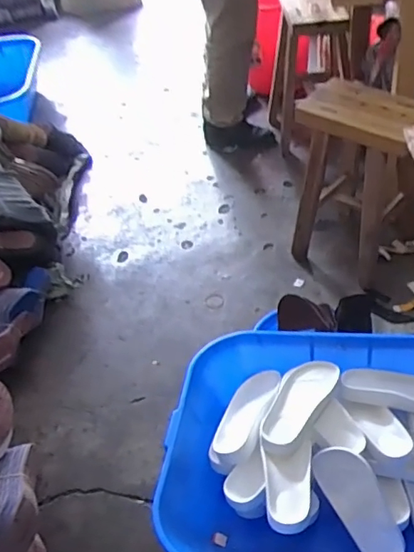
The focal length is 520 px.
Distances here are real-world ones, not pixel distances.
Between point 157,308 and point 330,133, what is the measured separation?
2.300 feet

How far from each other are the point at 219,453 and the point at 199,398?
123 mm

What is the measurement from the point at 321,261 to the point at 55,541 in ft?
3.64

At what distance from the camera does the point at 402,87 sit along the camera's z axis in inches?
61.55

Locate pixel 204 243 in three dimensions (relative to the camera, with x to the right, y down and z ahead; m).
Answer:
(0.003, -0.091, 1.872)

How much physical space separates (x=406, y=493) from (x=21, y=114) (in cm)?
238.8

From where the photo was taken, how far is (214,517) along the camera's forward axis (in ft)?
3.04

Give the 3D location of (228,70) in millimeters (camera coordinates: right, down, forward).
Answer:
(99, -698, 2115)

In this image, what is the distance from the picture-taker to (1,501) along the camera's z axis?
37.25 inches

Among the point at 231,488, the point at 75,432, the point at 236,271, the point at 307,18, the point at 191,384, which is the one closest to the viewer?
the point at 231,488

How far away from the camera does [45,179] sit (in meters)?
2.04

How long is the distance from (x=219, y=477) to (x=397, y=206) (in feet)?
3.54

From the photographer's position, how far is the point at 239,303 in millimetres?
1651

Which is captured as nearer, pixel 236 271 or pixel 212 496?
pixel 212 496

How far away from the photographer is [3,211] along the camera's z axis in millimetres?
1714

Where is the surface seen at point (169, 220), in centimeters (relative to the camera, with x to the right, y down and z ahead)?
(-11.7, -17.3, 199.9)

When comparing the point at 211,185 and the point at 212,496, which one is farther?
the point at 211,185

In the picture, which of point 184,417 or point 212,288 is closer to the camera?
point 184,417

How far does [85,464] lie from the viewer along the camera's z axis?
1303 mm

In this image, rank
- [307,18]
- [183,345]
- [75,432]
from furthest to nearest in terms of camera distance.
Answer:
[307,18]
[183,345]
[75,432]

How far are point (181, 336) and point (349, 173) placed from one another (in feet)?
2.45

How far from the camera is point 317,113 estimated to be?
57.84 inches

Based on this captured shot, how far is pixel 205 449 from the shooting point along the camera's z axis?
3.172 ft
